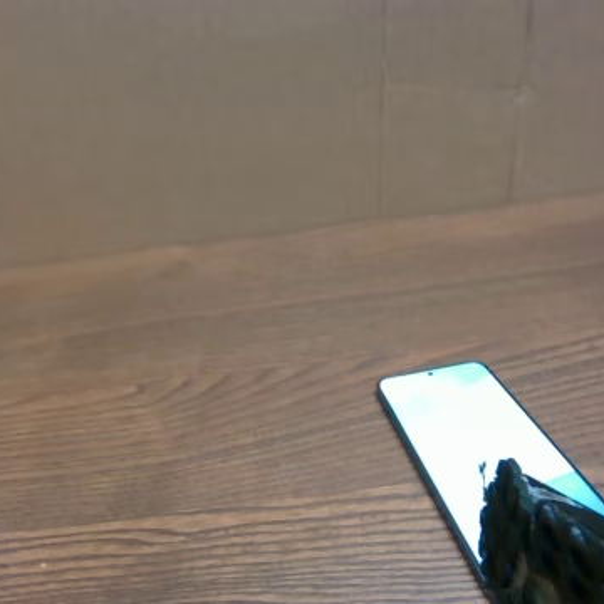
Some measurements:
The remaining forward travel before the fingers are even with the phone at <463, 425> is 7.2 in.
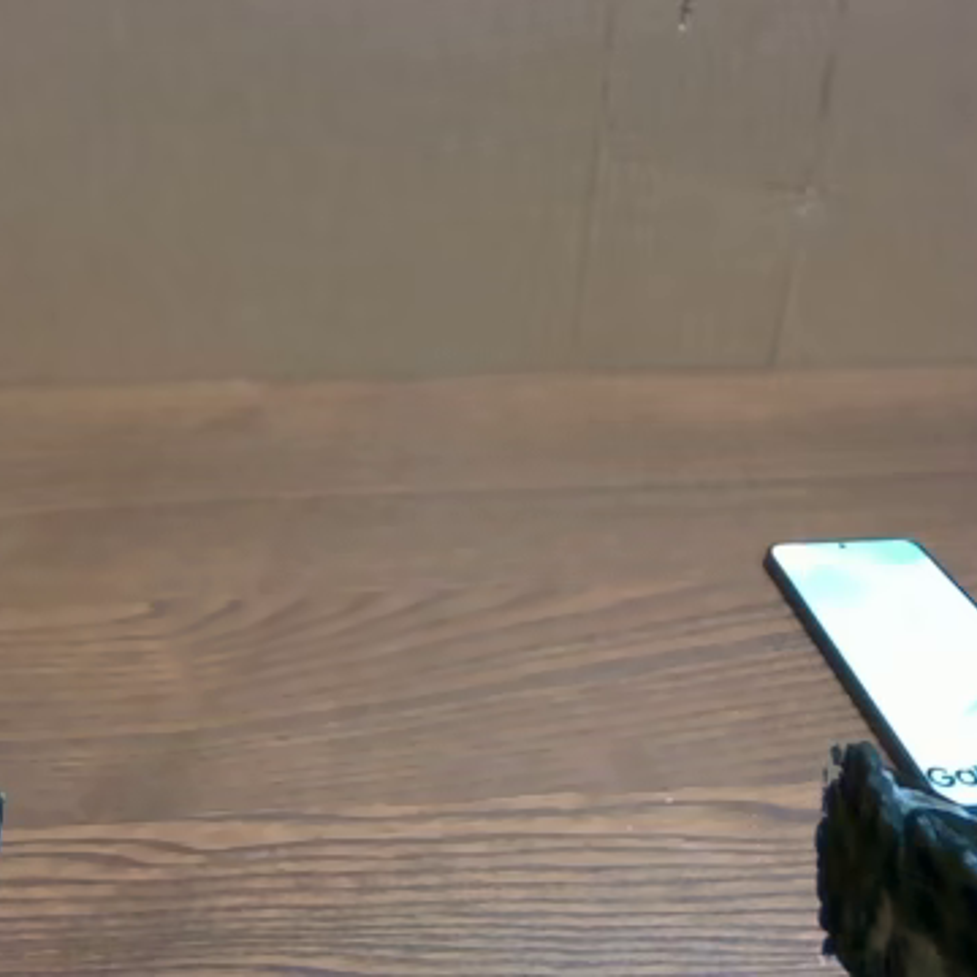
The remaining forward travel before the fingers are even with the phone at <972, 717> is 7.3 in.
